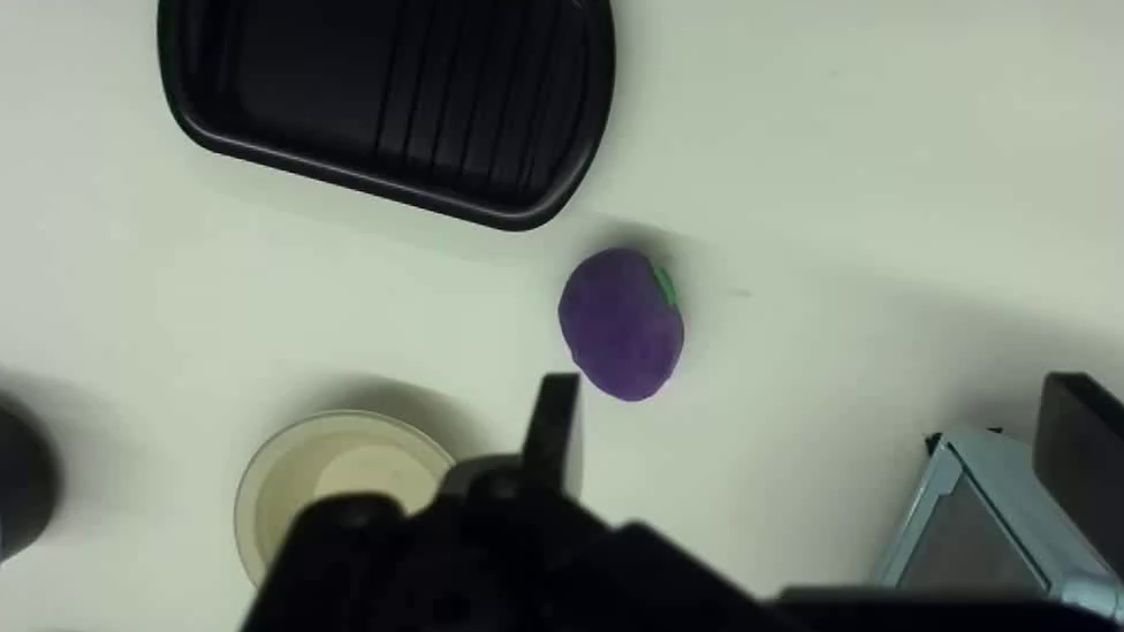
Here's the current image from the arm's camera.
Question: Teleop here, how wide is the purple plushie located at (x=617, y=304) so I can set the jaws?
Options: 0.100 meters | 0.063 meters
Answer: 0.063 meters

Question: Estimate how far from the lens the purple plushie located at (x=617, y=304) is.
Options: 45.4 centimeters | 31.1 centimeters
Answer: 45.4 centimeters

